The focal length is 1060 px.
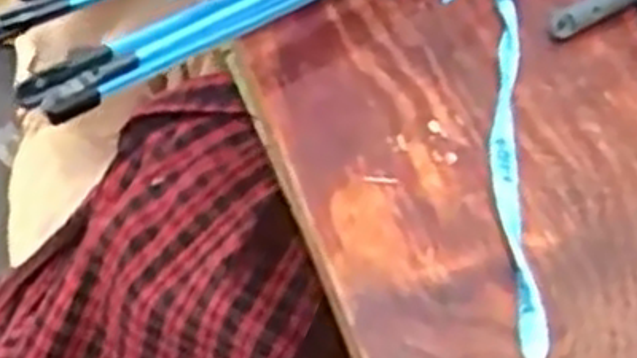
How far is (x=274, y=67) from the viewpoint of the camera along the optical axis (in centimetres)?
38.3

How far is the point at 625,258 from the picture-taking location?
332 mm

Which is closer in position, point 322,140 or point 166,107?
point 322,140

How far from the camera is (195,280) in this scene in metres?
0.630

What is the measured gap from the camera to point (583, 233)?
33.9 cm

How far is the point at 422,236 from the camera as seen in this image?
1.103ft

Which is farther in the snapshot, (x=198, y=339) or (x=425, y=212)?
(x=198, y=339)

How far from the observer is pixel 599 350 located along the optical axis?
30.9 centimetres

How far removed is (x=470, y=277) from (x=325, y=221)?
0.050 m

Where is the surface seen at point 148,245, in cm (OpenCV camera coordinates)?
(-10.5, 4.1, 66.6)

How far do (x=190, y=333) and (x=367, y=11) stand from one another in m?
0.300

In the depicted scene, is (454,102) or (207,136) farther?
(207,136)

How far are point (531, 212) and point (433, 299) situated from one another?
50 mm

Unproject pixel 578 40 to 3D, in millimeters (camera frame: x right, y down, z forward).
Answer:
(98, -52, 396)

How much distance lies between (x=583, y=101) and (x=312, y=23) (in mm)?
104

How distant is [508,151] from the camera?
1.173 feet

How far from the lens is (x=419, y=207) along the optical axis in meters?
0.344

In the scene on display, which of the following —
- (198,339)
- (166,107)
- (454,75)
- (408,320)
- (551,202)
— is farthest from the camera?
(166,107)

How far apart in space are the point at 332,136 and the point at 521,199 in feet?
0.222

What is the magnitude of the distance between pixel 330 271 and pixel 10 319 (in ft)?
2.161

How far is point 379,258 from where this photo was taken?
1.081 feet

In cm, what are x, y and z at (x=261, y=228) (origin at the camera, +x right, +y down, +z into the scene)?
(-3.4, 3.0, 65.1)

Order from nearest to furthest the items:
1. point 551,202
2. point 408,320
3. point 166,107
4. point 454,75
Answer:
point 408,320 < point 551,202 < point 454,75 < point 166,107
